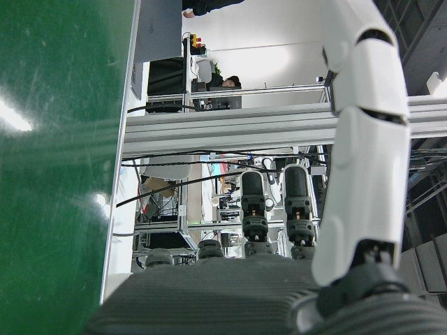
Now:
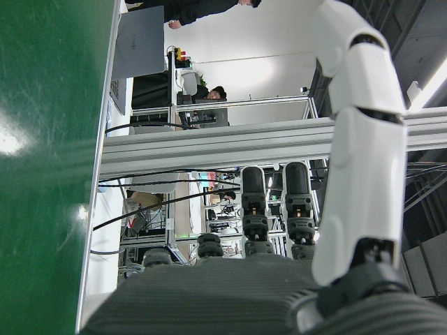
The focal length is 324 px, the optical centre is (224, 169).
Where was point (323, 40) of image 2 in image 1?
moved
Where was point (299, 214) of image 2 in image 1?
moved
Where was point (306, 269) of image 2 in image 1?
on the gripper
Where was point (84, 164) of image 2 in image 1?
[104, 139]
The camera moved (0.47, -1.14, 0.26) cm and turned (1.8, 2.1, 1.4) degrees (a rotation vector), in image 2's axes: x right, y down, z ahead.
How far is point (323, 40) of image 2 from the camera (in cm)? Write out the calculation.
In image 1: it moved, so can't triangulate
Depth ≈ 9.7 cm
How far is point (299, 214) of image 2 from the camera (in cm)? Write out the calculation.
In image 1: it moved, so can't triangulate
Depth ≈ 22.4 cm
